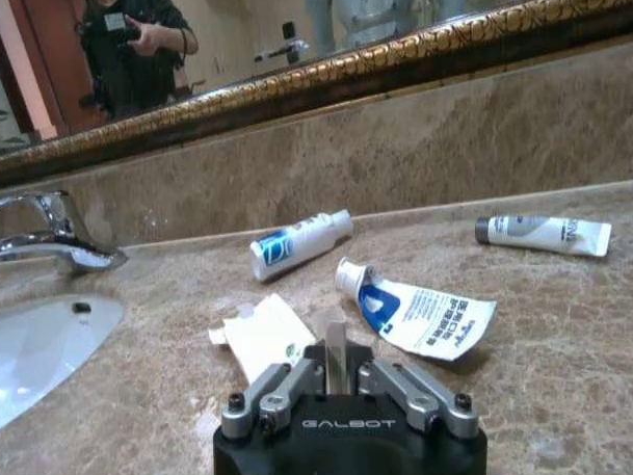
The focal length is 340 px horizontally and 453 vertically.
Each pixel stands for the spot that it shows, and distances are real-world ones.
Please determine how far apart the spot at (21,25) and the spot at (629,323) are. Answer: 113.1 inches.
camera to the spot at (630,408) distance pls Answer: 7.4 inches.
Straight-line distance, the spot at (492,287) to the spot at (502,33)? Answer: 9.5 inches.
